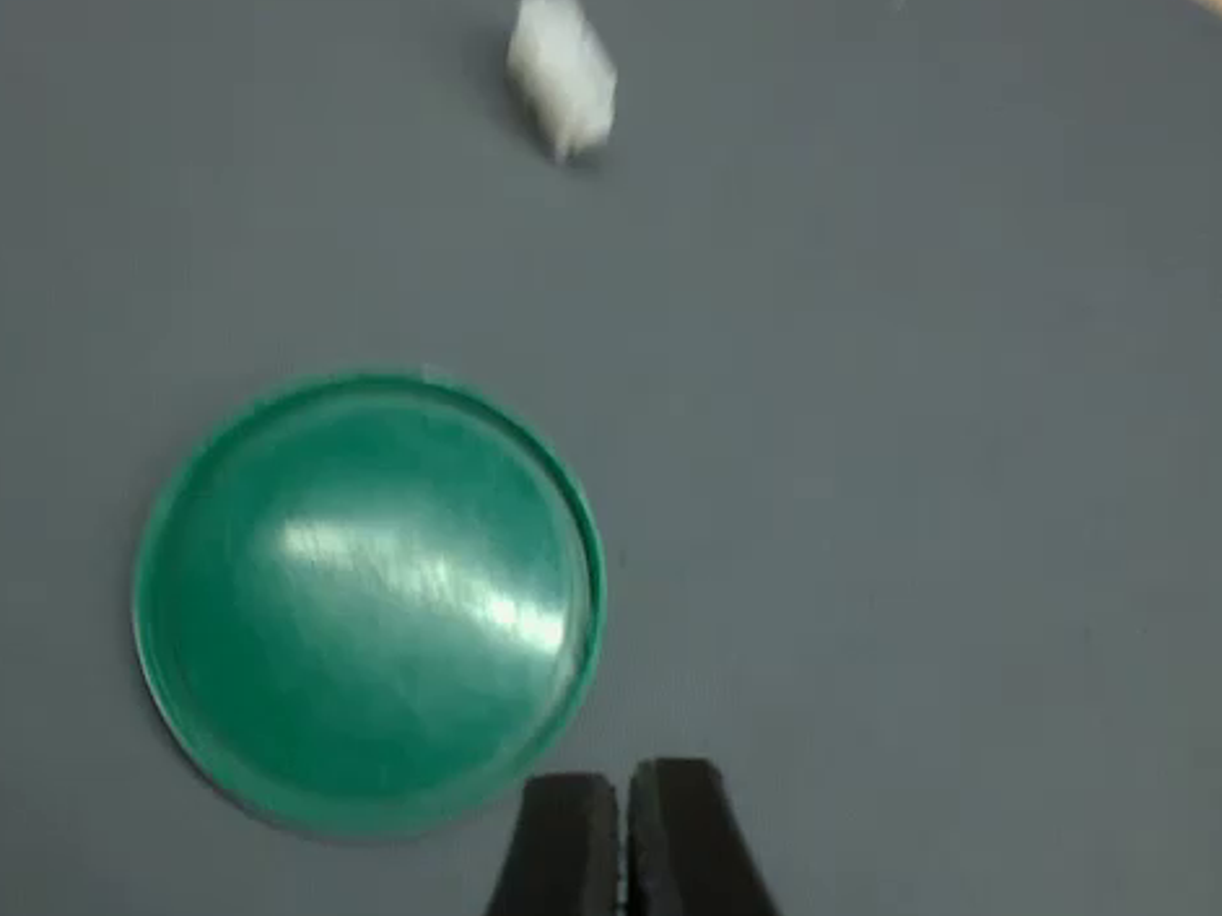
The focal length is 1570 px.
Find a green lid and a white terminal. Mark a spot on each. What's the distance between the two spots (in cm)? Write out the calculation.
Green lid: at (369, 566), depth ≈ 30.2 cm
White terminal: at (559, 60), depth ≈ 32.2 cm
Offset in the image plane ≈ 10.8 cm
Depth offset = 32.2 - 30.2 = 2.0 cm
Straight-line distance = √(offset in the image plane² + depth offset²) = √(10.8² + 2.0²) = 11.0 cm
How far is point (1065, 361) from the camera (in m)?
0.327
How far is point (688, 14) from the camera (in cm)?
34.4
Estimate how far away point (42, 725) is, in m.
0.296
